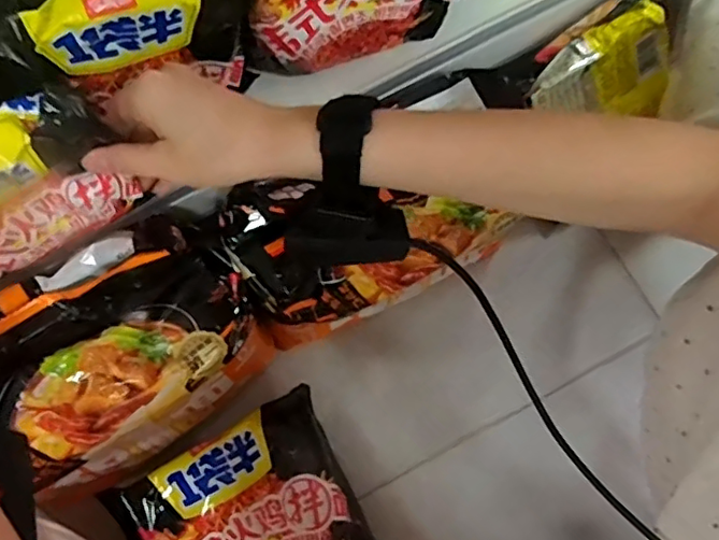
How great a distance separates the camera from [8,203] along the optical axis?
358mm

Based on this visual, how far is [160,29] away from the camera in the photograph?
1.210 feet

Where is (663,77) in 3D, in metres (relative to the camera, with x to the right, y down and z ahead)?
(0.269, -0.168, 0.583)

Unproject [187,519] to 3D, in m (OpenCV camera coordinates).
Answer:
(-0.131, 0.190, 0.444)

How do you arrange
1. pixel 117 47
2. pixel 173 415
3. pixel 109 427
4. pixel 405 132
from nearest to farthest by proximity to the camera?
pixel 405 132
pixel 117 47
pixel 109 427
pixel 173 415

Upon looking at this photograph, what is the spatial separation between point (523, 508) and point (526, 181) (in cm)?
35.1

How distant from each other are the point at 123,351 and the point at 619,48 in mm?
469

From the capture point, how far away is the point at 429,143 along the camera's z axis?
1.031 ft

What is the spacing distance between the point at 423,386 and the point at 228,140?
0.322 meters

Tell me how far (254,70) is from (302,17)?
2.92 inches

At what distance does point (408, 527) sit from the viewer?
0.528 meters

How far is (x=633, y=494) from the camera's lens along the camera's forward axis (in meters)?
0.533

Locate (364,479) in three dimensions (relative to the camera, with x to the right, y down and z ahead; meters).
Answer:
(0.004, 0.186, 0.530)

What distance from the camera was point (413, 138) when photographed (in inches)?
12.41

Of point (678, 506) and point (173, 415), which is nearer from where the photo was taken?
point (678, 506)

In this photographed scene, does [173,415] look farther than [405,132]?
Yes

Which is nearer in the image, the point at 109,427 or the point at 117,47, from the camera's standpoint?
the point at 117,47

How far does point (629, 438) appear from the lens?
54.1 cm

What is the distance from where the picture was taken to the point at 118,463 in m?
0.457

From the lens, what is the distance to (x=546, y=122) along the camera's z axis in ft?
1.006

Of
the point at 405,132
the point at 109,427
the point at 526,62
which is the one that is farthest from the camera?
the point at 526,62

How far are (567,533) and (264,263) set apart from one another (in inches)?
14.10

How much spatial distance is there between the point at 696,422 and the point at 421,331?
0.783 ft
